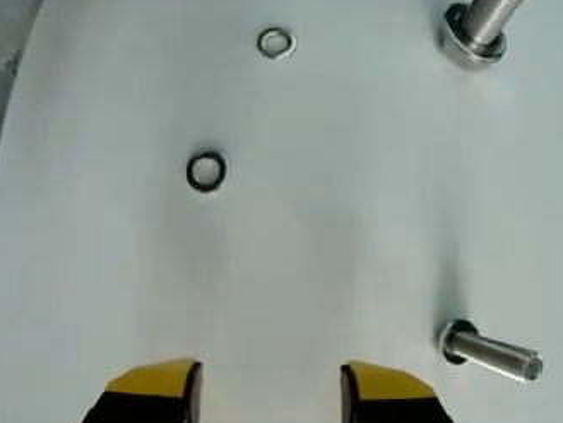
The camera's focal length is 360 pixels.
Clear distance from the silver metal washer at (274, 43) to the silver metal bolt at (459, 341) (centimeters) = 14.3
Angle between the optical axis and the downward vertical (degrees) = 10
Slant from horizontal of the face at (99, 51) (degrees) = 0
